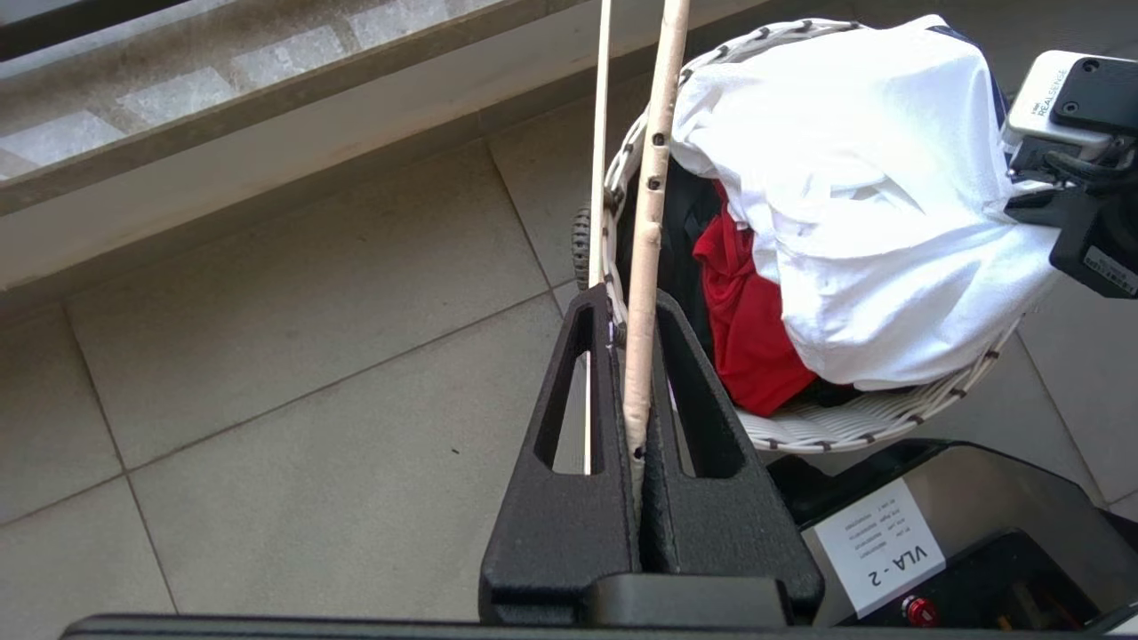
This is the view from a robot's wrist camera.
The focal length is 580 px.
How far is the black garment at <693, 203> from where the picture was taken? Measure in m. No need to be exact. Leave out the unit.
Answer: 0.50
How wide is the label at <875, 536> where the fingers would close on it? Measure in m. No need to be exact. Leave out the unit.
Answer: 0.10
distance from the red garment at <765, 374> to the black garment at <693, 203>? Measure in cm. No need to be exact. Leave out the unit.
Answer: 16
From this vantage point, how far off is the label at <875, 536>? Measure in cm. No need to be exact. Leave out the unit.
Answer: 54
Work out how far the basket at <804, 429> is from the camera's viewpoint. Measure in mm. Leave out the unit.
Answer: 495
